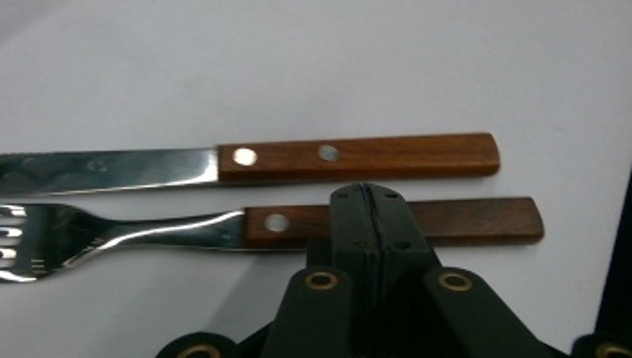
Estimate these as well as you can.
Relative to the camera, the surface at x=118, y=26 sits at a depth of 163mm.
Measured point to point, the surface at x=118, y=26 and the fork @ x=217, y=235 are 102mm apart.
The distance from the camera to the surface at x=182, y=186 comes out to 130mm.
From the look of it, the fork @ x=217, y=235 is 121mm from the camera.
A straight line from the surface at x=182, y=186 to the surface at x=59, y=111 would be 55mm long.
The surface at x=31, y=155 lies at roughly 132mm from the camera.
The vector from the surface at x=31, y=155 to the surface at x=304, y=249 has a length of 95mm.
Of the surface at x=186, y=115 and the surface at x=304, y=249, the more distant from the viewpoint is the surface at x=186, y=115.
